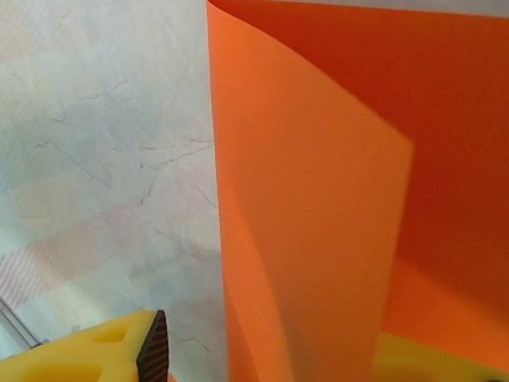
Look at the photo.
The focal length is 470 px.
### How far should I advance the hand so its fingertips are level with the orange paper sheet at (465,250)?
0.6 cm

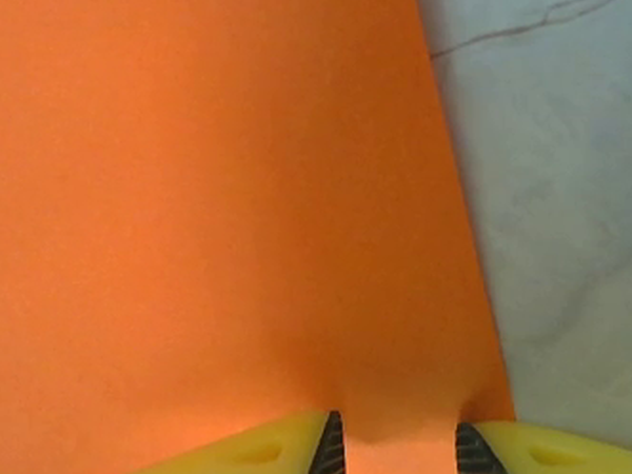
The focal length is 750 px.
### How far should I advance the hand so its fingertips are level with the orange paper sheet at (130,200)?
1.2 cm

